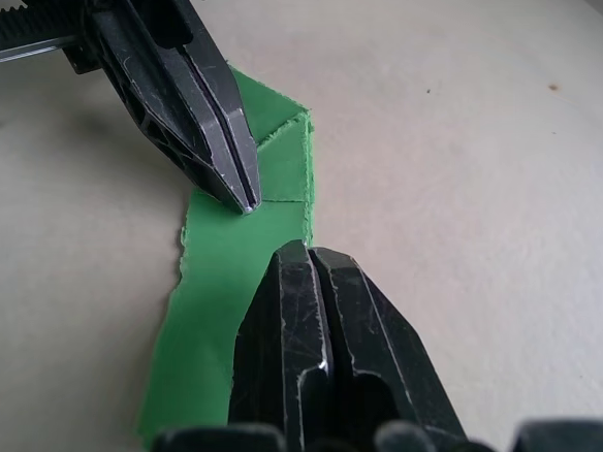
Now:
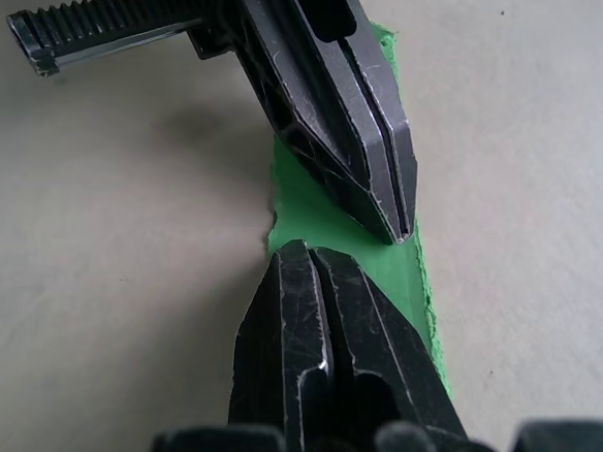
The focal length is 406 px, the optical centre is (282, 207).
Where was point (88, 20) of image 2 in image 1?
moved
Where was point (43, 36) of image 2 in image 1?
moved
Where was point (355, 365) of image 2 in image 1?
on the gripper
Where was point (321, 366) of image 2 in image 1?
on the gripper
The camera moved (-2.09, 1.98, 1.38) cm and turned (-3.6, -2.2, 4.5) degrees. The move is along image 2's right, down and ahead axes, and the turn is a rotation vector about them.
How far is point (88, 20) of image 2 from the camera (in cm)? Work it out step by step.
Same point in image 1: it moved, so can't triangulate
Depth ≈ 9.6 cm
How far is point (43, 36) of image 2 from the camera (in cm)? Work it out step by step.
Same point in image 1: it moved, so can't triangulate
Depth ≈ 9.2 cm
